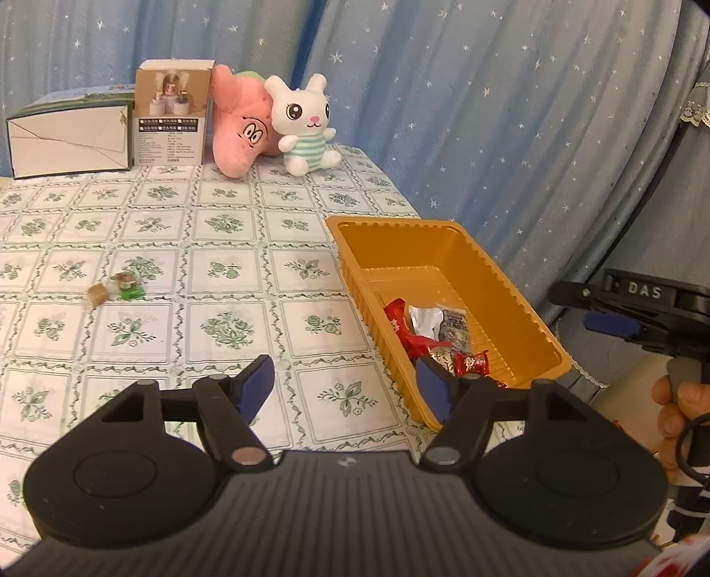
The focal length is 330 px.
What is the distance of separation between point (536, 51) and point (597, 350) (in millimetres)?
1017

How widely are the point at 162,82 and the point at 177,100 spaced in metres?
0.045

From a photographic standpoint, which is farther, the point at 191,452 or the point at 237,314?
the point at 237,314

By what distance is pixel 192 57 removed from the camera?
0.626 meters

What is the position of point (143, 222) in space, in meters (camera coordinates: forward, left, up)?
(0.387, 0.276, 0.080)

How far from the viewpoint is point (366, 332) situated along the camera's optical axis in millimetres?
360

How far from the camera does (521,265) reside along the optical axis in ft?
3.665

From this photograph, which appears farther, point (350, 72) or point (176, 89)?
point (350, 72)

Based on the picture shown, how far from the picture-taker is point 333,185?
0.600m

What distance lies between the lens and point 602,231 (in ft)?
3.111

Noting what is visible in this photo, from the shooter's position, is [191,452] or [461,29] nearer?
[191,452]

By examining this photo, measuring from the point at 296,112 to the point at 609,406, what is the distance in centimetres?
155.3

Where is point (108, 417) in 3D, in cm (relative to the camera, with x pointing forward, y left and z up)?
(6.7, 6.4, -3.7)

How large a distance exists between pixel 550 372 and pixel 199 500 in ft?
1.142

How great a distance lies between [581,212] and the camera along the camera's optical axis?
2.990 feet

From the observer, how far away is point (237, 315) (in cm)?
33.0

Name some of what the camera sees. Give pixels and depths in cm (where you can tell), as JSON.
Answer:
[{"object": "white rabbit plush", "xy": [306, 124], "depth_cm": 53.3}, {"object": "tan box", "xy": [171, 115], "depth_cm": 45.7}, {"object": "red candy", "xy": [473, 364], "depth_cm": 32.1}, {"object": "brown candy", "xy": [98, 294], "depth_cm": 27.6}, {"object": "pink plush", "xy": [238, 128], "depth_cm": 51.9}, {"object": "white carton", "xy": [67, 142]}]

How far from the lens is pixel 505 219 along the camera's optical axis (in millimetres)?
1056
